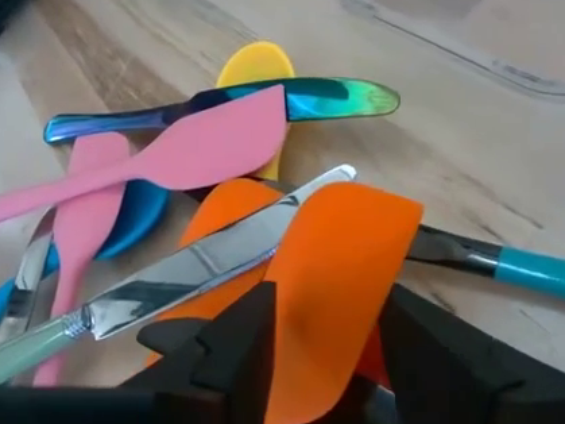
please estimate depth for the point at (128, 2)
1. 19.0 cm 2. 30.9 cm
2
The point at (113, 89) vs the point at (95, 197), which is nearer the lens?
1. the point at (95, 197) 2. the point at (113, 89)
1
how far away is the point at (150, 238) from the camera in this shot
1. 20.3 cm 2. 9.3 cm
1
Guess how far the point at (304, 289) is from the lens.
1. 5.7 cm 2. 11.4 cm
2
